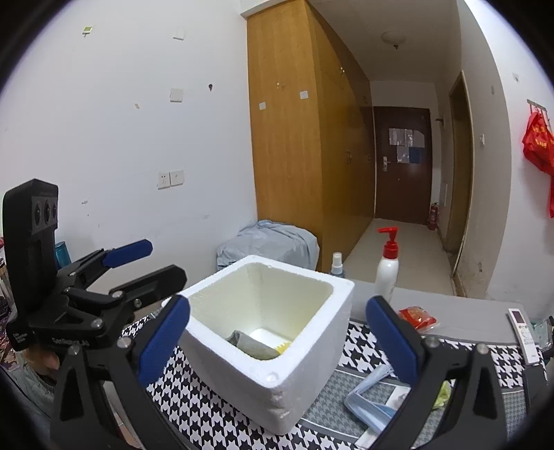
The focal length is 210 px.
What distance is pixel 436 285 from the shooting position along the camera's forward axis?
1.55 meters

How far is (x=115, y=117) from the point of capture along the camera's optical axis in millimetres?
716

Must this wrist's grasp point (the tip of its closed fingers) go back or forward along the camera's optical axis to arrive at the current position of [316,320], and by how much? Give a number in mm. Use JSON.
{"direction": "forward", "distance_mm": 67}

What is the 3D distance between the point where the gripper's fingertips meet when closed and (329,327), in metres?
0.10

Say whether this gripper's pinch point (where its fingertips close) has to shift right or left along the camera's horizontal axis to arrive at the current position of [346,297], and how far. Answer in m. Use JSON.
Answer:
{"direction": "right", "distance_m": 0.077}

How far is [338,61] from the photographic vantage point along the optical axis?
147.6 cm

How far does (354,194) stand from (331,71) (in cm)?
132.6

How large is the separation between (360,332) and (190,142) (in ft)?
4.29

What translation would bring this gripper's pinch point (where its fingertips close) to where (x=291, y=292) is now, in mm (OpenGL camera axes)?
(19, -47, -175)

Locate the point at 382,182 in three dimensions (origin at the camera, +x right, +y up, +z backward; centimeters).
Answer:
(185.4, 93.8, -335.1)

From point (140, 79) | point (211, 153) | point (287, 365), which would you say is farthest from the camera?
point (211, 153)

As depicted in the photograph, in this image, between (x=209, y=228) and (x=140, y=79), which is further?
(x=209, y=228)

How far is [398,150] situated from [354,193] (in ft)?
5.76

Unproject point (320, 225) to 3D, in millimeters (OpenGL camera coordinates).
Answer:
(310, 76, -1514)

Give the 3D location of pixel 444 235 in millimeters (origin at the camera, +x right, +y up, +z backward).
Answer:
(2285, 6, -2255)

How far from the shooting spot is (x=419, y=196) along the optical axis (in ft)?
9.93

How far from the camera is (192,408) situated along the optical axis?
0.22 meters

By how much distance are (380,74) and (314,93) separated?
2537 mm

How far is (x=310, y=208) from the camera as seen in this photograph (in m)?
1.52

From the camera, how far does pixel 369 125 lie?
273.9cm

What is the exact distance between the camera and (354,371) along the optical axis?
0.28 metres

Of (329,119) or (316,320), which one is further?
(329,119)

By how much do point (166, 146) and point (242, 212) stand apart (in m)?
0.80

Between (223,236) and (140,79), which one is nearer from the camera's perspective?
(140,79)

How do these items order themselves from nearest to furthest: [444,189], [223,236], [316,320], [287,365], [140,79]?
[287,365] < [316,320] < [140,79] < [223,236] < [444,189]

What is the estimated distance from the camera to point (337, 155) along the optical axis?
1.62 m

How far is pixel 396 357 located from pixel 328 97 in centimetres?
171.4
